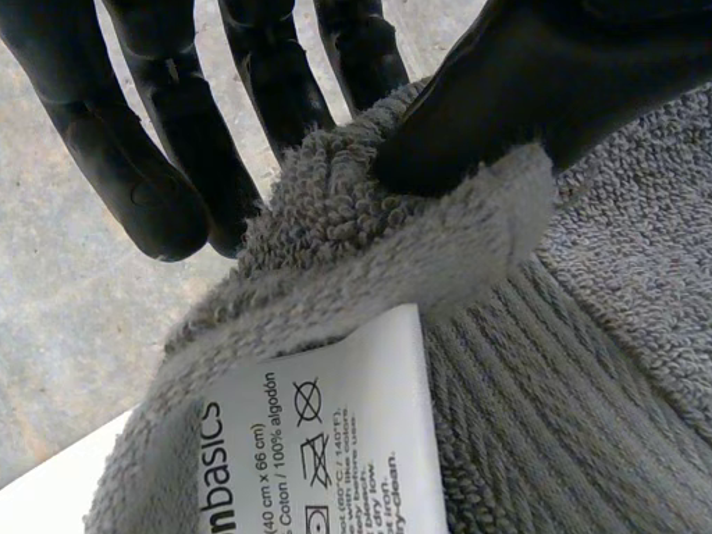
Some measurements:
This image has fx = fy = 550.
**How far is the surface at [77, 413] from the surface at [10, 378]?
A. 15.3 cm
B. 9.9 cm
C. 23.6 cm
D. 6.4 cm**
D

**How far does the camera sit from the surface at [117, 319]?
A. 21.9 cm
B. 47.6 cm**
B

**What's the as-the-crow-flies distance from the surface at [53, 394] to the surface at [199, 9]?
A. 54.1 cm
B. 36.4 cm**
B

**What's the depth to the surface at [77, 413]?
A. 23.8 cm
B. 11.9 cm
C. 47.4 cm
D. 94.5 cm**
C

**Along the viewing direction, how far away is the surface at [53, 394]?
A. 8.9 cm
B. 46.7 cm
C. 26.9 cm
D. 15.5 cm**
B

